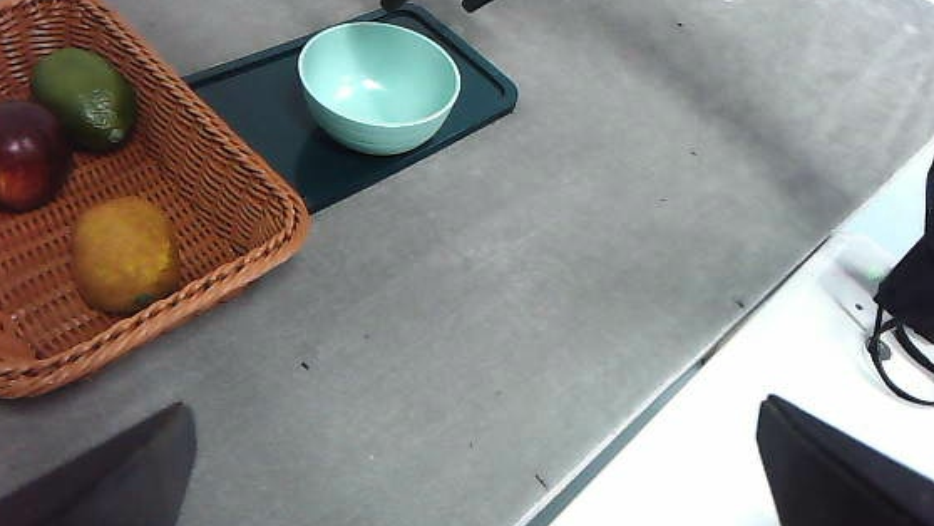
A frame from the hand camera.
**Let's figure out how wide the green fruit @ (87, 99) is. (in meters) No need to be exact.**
Something like 0.05 m.

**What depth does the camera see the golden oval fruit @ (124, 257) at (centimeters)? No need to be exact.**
I'd say 43 cm.

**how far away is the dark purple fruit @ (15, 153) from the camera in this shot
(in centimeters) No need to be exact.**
Its depth is about 45 cm.

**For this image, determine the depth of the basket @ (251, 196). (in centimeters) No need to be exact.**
It's 48 cm away.

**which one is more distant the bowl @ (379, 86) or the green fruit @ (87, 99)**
I'd go with the bowl.

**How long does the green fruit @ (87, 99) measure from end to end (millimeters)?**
Looks like 76 mm.

